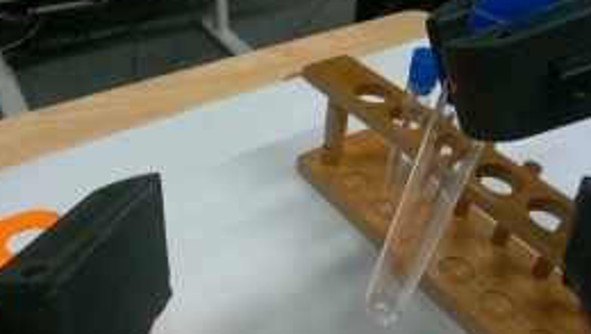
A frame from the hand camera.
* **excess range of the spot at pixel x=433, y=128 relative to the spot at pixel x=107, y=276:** 44 millimeters
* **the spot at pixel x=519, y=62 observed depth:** 92 millimeters
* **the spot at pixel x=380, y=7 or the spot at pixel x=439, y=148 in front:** the spot at pixel x=439, y=148
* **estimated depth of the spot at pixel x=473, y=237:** 295 millimeters
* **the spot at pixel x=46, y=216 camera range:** 251 millimeters
